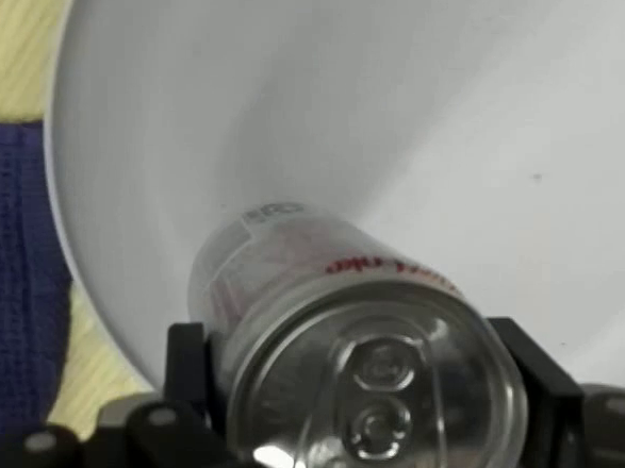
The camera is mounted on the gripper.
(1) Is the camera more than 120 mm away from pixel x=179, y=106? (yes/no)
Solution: yes
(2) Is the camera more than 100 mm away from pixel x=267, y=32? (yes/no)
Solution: yes
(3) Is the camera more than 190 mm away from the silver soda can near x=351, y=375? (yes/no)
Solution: no
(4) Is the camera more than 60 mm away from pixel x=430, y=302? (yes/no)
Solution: yes
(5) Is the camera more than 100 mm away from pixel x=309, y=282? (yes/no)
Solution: yes
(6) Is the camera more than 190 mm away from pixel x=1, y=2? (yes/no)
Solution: yes
